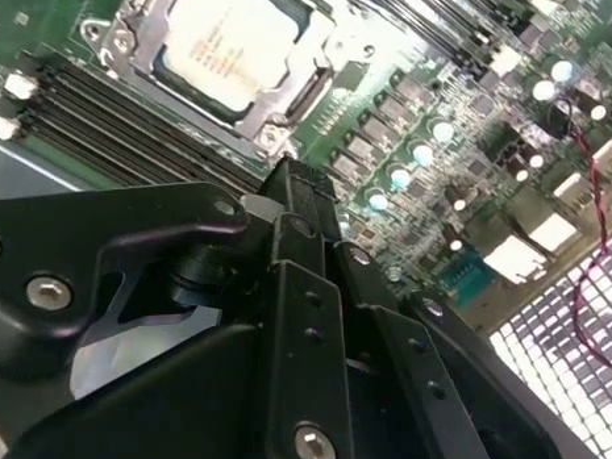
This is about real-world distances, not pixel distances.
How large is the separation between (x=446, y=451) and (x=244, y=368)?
0.031 meters

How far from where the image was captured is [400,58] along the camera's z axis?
213 millimetres

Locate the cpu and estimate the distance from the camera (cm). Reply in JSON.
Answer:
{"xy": [233, 41], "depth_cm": 19.8}

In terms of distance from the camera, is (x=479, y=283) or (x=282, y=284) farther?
(x=479, y=283)

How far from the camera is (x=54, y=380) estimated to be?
71mm

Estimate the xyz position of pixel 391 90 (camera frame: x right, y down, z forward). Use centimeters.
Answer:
(3.5, -5.8, 22.0)

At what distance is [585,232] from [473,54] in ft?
0.294

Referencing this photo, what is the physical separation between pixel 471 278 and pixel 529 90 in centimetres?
9.3

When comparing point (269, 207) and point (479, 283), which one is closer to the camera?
point (269, 207)

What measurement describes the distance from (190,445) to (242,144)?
0.578 feet

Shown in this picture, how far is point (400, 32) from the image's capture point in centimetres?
20.7

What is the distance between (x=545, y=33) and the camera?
21.1cm

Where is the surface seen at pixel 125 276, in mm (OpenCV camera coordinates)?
(-34, 9, 95)

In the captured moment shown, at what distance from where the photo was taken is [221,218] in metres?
0.110

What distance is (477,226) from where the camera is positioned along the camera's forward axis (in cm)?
25.2

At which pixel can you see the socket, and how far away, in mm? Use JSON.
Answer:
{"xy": [140, 29], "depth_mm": 195}

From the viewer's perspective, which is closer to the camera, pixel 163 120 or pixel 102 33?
pixel 102 33

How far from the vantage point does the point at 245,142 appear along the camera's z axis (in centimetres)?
22.7

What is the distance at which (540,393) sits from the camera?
0.211 m
